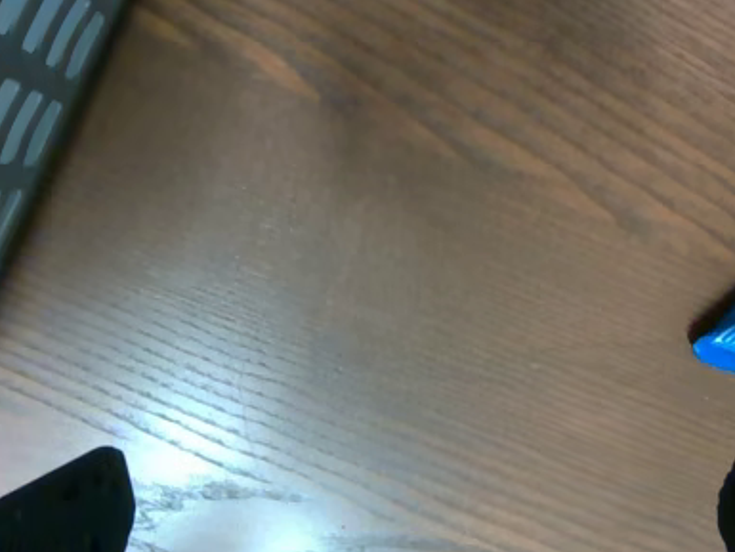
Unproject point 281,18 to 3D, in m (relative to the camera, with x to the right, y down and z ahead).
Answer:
(-0.039, -0.118, 0.286)

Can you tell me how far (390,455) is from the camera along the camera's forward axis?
1.012ft

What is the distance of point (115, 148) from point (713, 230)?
0.982 feet

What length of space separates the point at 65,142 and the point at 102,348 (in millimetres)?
93

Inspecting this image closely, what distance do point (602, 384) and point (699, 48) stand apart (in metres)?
0.183

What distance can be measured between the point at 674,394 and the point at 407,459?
0.148 m

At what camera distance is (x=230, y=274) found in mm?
294

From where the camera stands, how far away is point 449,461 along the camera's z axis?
1.022 ft

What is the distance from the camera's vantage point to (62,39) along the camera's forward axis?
9.28 inches

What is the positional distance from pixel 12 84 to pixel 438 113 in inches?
6.81

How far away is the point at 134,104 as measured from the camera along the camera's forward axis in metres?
0.283

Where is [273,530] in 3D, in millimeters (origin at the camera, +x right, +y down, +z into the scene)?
(-45, 123, 306)

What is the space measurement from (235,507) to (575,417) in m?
0.175

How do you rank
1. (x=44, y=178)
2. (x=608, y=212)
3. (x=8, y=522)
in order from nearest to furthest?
1. (x=8, y=522)
2. (x=44, y=178)
3. (x=608, y=212)

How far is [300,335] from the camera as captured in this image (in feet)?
0.981

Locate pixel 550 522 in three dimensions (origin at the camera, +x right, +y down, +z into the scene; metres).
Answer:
(0.096, 0.129, 0.320)

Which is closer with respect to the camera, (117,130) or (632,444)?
(117,130)

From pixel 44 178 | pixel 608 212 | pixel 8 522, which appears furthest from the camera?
pixel 608 212

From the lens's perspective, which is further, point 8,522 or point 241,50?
point 241,50

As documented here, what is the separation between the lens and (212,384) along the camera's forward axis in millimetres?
297

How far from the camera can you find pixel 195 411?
297 mm

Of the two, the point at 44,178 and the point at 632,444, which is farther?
the point at 632,444

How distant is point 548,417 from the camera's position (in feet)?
1.033
